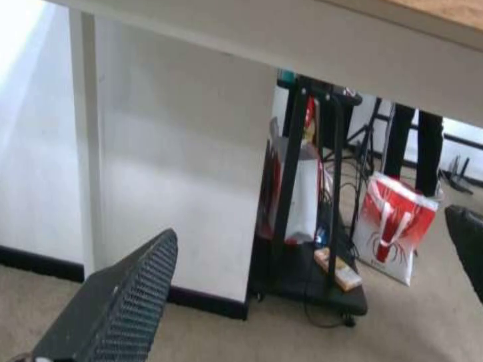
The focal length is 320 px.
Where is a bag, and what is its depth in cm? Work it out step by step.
Position in the image: (396, 217)
Opposite edges: (359, 216), (420, 239)
Apparent size = √((420 − 359)² + (239 − 216)²) = 65 px
Physical size ≈ 26.2 cm
Depth = focal length × physical size ÷ apparent size = 320 × 26.2 ÷ 65 = 129.0 cm
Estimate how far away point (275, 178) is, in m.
1.14
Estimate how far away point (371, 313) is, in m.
1.20
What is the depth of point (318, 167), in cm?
114.9
